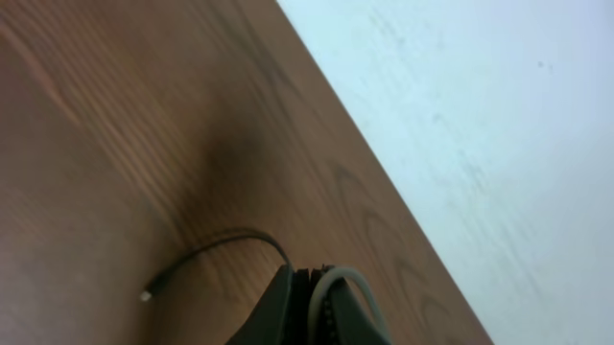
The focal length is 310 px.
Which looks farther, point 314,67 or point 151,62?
point 314,67

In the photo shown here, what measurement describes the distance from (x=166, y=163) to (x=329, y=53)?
1.029 ft

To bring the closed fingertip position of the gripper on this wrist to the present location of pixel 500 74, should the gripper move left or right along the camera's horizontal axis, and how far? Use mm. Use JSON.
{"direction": "right", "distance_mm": 246}

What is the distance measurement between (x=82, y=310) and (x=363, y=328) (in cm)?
30.6

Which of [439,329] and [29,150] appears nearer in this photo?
[29,150]

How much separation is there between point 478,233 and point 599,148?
0.21m

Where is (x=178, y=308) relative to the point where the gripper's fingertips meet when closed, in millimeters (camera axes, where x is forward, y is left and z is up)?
(219, 131, -103)

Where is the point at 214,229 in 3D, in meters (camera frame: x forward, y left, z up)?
(0.356, 0.109, -0.065)

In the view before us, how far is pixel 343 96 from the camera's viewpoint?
53.8cm

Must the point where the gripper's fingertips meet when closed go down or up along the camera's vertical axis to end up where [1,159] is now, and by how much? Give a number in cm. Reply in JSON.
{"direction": "up", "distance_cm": 4.5}

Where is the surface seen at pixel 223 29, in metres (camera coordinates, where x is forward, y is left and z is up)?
(0.426, 0.119, 0.198)

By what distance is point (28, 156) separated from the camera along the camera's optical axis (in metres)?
0.27

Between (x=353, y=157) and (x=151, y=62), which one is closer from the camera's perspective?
(x=151, y=62)

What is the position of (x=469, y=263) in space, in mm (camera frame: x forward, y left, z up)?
(584, -302, -170)

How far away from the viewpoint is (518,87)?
395 mm

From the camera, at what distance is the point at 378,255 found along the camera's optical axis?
0.52 metres

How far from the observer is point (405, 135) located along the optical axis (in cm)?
51.5

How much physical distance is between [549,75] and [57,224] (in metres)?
0.55

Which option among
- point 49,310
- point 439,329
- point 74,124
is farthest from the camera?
point 439,329

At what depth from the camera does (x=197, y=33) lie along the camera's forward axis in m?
0.40

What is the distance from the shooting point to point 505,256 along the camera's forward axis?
1.744 feet

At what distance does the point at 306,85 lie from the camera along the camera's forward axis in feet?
1.65

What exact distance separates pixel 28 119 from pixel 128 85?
9.3cm

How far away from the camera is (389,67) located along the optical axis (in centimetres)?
46.8

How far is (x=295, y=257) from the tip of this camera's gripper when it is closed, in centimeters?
32.9

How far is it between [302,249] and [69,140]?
0.946ft

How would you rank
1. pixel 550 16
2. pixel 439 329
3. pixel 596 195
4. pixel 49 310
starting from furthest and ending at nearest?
pixel 439 329 > pixel 596 195 > pixel 550 16 > pixel 49 310
